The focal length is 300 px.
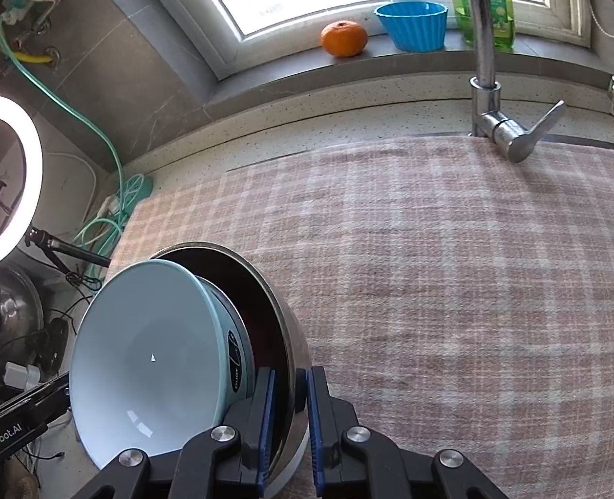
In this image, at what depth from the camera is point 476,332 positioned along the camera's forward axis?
21.2 centimetres

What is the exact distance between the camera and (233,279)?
142mm

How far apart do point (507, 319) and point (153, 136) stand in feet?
2.22

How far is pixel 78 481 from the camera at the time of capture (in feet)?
0.92

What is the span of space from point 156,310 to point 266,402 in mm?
77

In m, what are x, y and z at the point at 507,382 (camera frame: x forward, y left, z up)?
(0.181, -0.161, -0.096)

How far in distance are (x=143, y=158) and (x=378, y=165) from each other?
21.05 inches

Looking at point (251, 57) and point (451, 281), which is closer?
point (451, 281)

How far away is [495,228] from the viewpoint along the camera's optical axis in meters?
0.25

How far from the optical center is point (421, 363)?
0.22 meters

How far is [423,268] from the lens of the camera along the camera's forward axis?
0.840 feet

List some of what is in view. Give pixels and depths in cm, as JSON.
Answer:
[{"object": "pale blue bowl", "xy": [152, 359], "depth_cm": 13.1}, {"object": "steel bowl", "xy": [284, 330], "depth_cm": 11.9}]

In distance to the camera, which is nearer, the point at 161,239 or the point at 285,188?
the point at 285,188

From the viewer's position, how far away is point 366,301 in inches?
10.11

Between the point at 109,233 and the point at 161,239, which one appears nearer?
the point at 161,239

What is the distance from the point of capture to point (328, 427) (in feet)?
0.25

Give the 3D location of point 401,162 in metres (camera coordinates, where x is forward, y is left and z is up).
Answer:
(0.331, -0.109, 0.104)

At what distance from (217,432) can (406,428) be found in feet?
0.59
